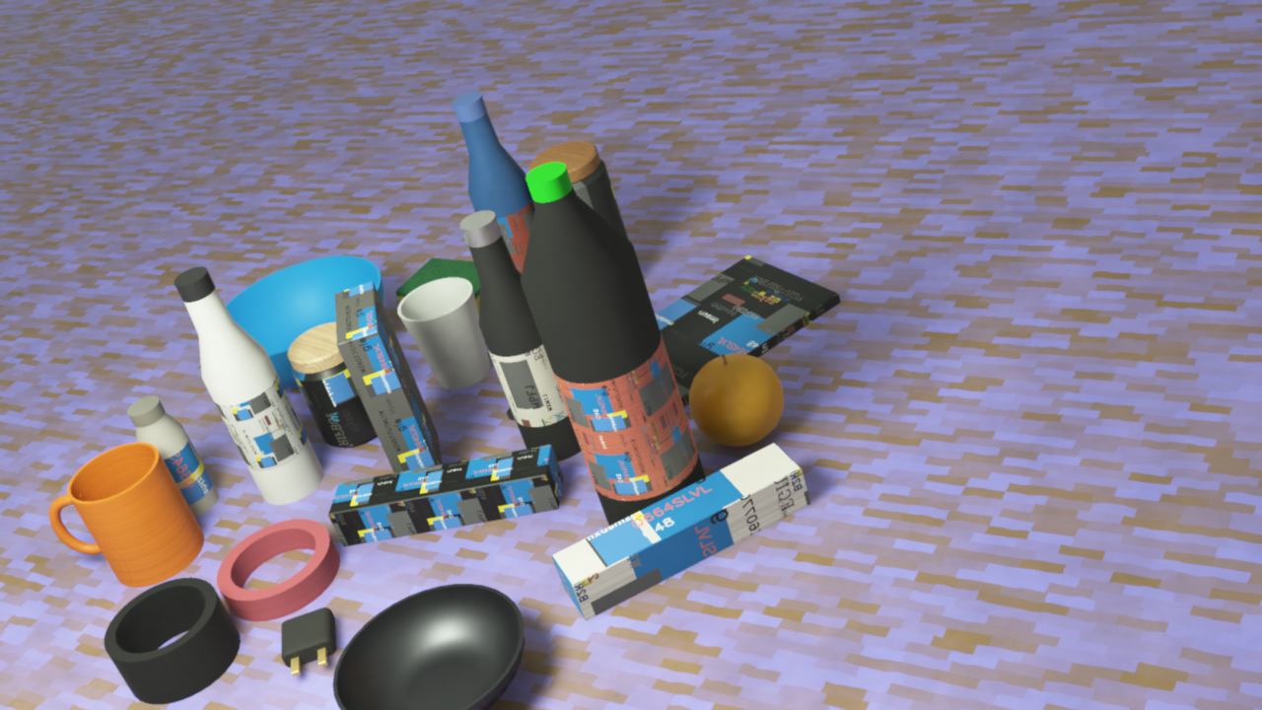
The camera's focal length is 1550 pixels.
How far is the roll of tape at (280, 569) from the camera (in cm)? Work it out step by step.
Physical span ≈ 9.8 cm
Edge pixels: (224, 597), (333, 543)
Apparent span = √((333 − 224)² + (597 − 543)²) = 122 px
Depth = focal length × physical span / apparent span = 1550 × 9.8 / 122 = 124.5 cm
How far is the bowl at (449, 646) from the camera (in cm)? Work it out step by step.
Physical span ≈ 13.7 cm
Edge pixels: (345, 646), (523, 646)
Apparent span = 523 − 345 = 178 px
Depth = focal length × physical span / apparent span = 1550 × 13.7 / 178 = 119.3 cm
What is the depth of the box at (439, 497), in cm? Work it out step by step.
Physical span ≈ 20.2 cm
Edge pixels: (330, 517), (562, 475)
Apparent span = √((562 − 330)² + (517 − 475)²) = 236 px
Depth = focal length × physical span / apparent span = 1550 × 20.2 / 236 = 132.7 cm
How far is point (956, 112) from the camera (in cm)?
169.7
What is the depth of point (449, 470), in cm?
132.4
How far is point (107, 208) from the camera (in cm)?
214.6
